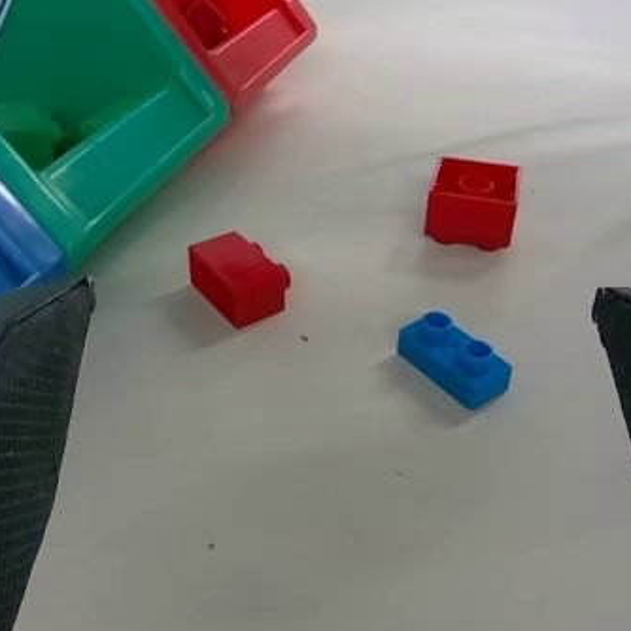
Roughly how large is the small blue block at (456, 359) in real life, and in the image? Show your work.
Actual size ≈ 3.2 cm
Opposite edges: (411, 323), (499, 394)
Apparent size = √((499 − 411)² + (394 − 323)²) = 113 px
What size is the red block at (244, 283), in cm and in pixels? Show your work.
Actual size ≈ 3.4 cm
Opposite edges: (200, 243), (277, 312)
Apparent size = √((277 − 200)² + (312 − 243)²) = 103 px
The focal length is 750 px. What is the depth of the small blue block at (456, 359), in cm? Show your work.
Distance = focal length × actual size ÷ apparent size = 750 × 3.2 ÷ 113 = 21.2 cm
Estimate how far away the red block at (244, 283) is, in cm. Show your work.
Distance = focal length × actual size ÷ apparent size = 750 × 3.4 ÷ 103 = 24.8 cm
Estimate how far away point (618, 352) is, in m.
0.097
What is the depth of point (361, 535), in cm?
16.8
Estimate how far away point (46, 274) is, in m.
0.198
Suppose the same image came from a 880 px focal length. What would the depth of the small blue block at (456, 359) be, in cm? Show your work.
Distance = focal length × actual size ÷ apparent size = 880 × 3.2 ÷ 113 = 24.9 cm
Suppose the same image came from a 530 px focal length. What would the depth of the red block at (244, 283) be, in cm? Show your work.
Distance = focal length × actual size ÷ apparent size = 530 × 3.4 ÷ 103 = 17.5 cm
